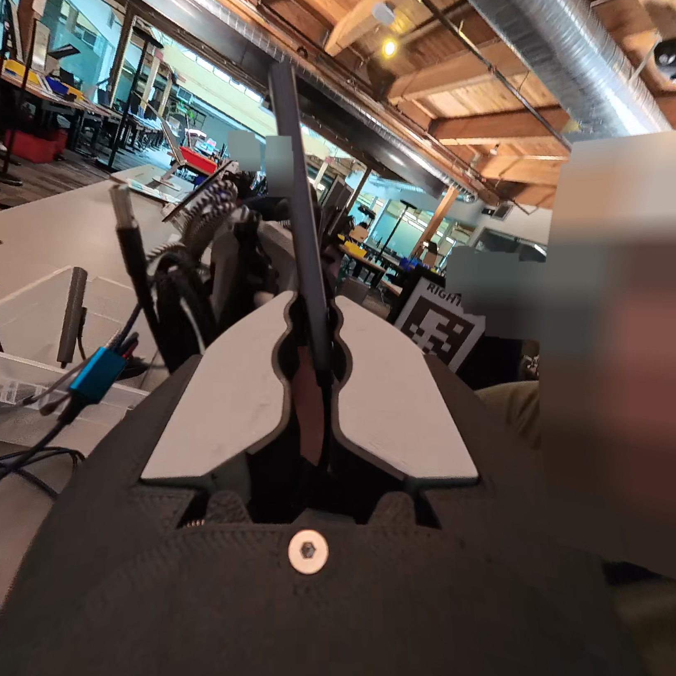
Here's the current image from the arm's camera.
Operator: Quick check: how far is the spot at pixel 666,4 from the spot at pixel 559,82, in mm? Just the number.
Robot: 605
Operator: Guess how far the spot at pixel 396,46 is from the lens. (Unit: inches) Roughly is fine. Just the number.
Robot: 180
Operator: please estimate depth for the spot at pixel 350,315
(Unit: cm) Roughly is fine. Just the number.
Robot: 11
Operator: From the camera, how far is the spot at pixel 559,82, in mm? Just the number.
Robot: 2459
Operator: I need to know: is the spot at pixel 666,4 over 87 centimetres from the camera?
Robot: yes
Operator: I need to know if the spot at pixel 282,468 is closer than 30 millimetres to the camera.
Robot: no
